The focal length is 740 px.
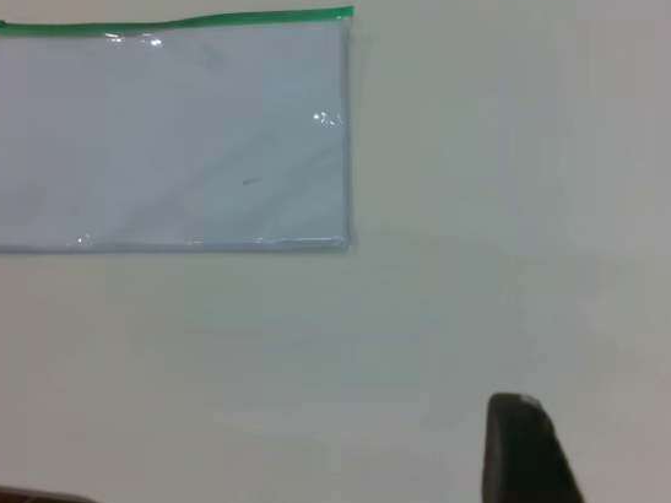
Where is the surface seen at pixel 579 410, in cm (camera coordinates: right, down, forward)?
(15.5, 10.1, 47.8)

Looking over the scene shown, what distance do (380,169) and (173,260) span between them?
170mm

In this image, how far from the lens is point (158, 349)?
1.638 ft

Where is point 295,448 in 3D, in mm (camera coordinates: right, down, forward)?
(-25, 122, 466)

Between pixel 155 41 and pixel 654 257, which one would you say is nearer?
pixel 654 257

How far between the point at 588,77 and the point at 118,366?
17.02 inches

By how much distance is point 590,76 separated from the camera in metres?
0.62

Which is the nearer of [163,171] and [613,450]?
[613,450]

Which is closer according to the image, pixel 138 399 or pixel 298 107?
pixel 138 399

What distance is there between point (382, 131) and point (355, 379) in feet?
0.68

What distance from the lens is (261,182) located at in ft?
1.85

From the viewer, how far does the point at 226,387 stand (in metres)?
0.49

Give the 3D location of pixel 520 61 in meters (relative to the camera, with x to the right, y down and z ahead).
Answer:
(0.155, -0.159, 0.628)

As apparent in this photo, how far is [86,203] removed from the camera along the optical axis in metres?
0.56

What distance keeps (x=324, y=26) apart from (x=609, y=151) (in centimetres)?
26.0

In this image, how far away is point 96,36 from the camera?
2.106 ft

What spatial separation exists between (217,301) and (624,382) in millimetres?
275

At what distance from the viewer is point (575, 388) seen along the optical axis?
0.48 metres

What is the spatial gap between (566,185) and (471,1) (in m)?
0.21

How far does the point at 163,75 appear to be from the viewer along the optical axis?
61.8 cm

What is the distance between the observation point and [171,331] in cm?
50.5
